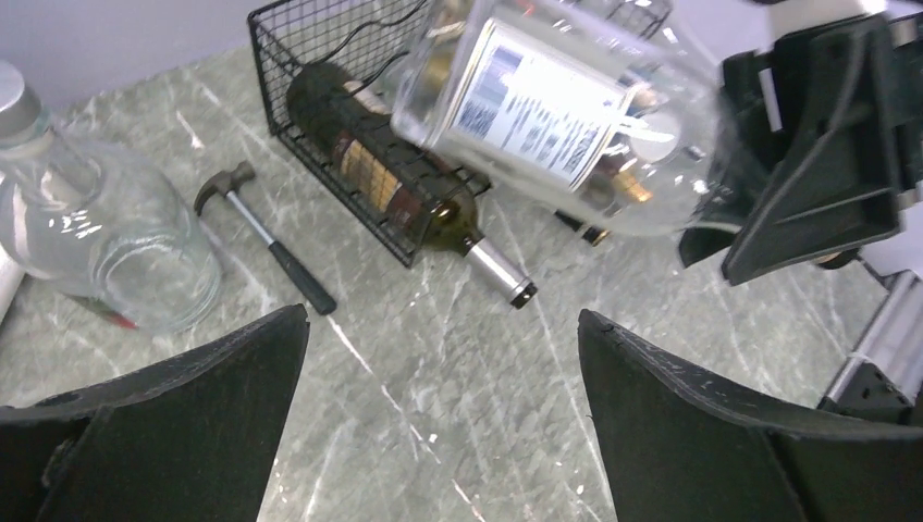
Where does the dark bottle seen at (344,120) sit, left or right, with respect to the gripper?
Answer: left
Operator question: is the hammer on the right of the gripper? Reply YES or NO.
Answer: NO.
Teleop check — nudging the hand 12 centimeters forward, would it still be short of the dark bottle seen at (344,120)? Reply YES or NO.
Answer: YES.
